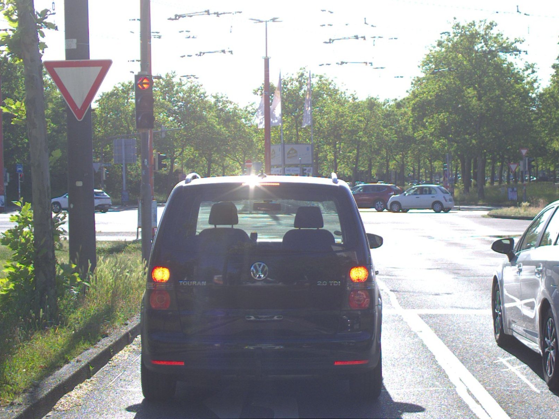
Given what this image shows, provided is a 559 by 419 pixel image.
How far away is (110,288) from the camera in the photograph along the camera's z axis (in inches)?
545

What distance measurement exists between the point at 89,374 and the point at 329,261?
2.43m

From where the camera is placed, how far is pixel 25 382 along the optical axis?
8.39 metres

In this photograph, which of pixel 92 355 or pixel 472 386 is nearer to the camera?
pixel 472 386

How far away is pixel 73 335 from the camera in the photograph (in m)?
11.4

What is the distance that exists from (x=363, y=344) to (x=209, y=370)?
1.05 meters

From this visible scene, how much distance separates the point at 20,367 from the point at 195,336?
168cm

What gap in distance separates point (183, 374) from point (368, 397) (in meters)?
1.36

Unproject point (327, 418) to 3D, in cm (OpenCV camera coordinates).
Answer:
(32, 139, 803)

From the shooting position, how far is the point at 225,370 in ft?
26.2

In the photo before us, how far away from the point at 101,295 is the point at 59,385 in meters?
5.20

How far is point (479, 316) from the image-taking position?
14582mm

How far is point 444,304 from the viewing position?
633 inches

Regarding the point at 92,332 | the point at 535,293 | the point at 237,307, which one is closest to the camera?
the point at 237,307

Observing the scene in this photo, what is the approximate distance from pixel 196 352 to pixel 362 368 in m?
1.12

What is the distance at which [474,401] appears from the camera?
28.2 feet

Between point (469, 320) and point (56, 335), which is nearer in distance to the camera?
point (56, 335)

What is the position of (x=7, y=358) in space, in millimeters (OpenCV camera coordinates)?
(-2089, 1136, 9244)

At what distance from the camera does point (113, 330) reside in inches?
447

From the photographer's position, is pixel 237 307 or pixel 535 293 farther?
pixel 535 293

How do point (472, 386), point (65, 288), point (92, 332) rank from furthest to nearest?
point (65, 288) → point (92, 332) → point (472, 386)

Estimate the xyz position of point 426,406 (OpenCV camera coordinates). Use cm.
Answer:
(105, 140, 850)

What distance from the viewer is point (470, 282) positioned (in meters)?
20.1
